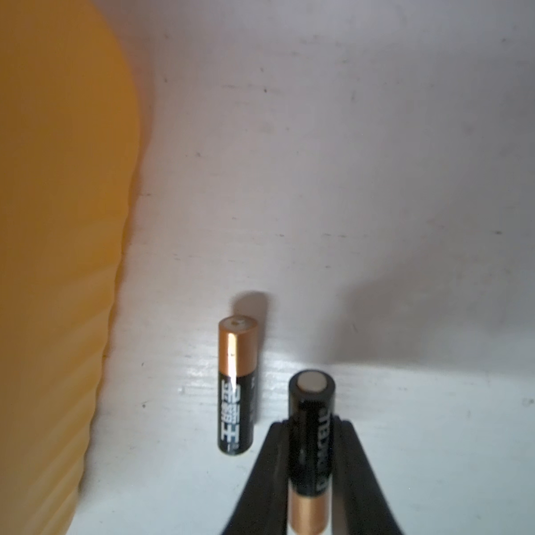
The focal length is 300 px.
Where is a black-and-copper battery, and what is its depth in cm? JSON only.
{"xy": [239, 327], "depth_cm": 10.1}
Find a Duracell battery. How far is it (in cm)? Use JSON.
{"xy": [310, 385], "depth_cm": 8.4}
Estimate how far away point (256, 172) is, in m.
0.10
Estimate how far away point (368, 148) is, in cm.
9.4
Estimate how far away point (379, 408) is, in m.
0.12
